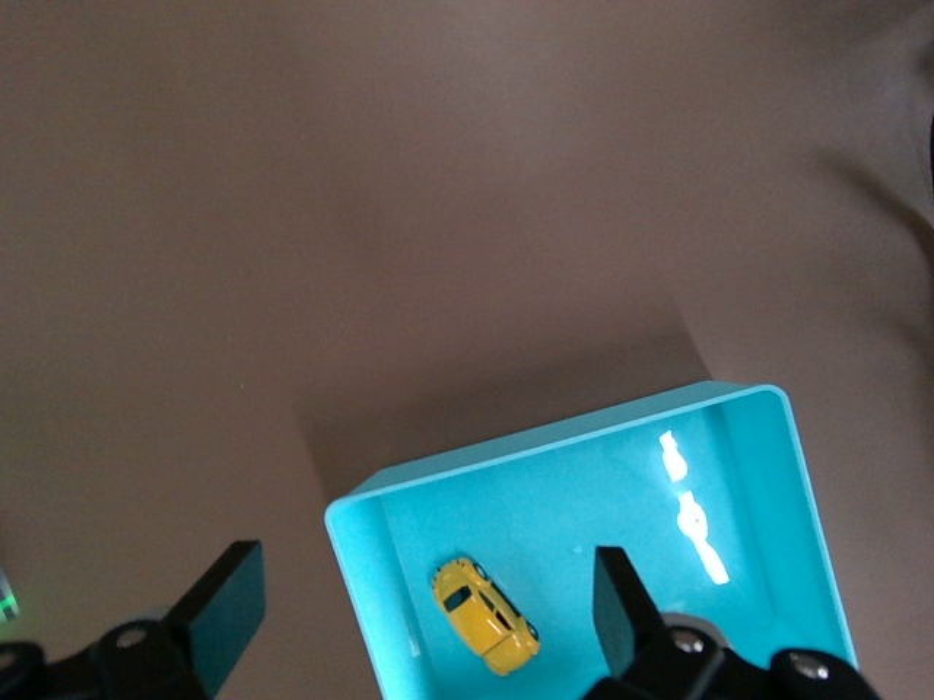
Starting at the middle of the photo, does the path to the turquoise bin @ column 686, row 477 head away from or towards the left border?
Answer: Away from
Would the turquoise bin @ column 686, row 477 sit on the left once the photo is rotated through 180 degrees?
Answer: Yes
